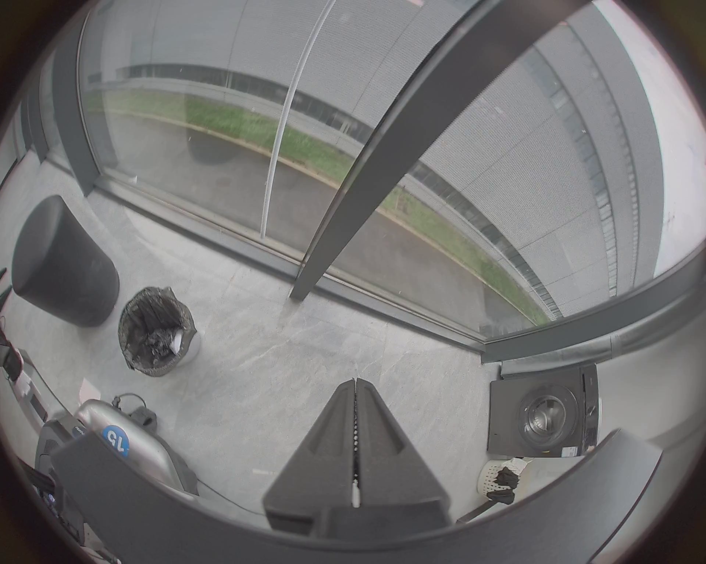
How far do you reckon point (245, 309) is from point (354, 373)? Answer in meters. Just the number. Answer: 0.561
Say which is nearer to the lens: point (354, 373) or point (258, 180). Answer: point (258, 180)
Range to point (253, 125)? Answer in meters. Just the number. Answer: 0.376
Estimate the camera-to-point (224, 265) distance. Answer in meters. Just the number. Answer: 0.754
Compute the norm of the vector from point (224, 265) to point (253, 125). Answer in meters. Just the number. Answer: 0.594
